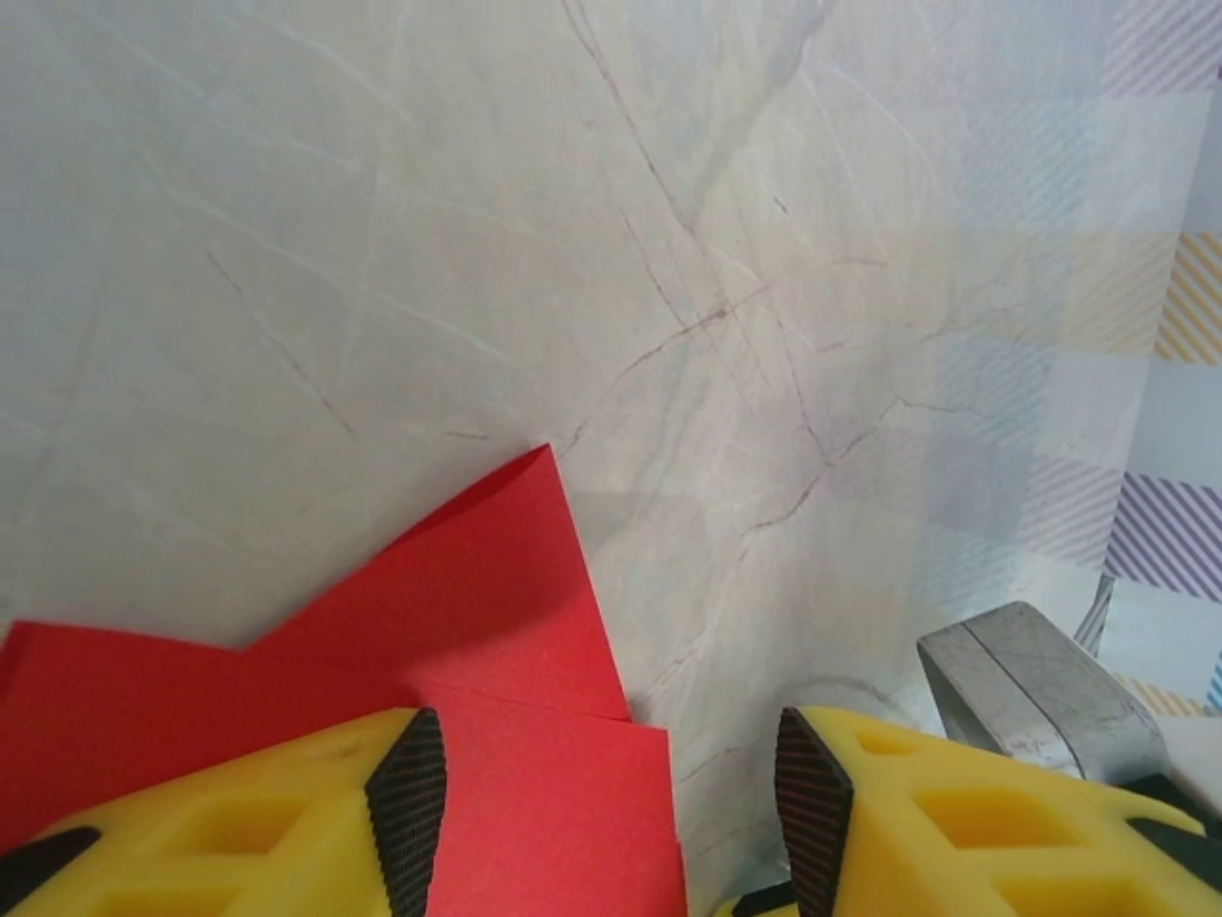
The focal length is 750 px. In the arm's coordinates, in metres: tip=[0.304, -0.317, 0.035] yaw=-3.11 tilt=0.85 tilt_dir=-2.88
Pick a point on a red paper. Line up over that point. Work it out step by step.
Red paper: pixel (478, 602)
Spot straight below the gripper: (514, 692)
Offset right in the picture ≈ -0.005 m
Offset up in the picture ≈ 0.016 m
Picture right, in the arm's axes = (cos(yaw), sin(yaw)) = (cos(-3.11), sin(-3.11)) = (-1.000, -0.032)
Picture up, in the arm's axes = (-sin(yaw), cos(yaw)) = (0.032, -1.000)
Move = offset right × picture right + offset up × picture up = -0.005 × (-1.000, -0.032) + 0.016 × (0.032, -1.000) = (0.006, -0.016) m
New position = tip + move = (0.304, -0.317) + (0.006, -0.016) = (0.310, -0.333) m
Length of the move = √(0.006² + (-0.016)²) = 0.017 m
Lined up before the move (within 0.02 m)? 0.017 < 0.02, so yes
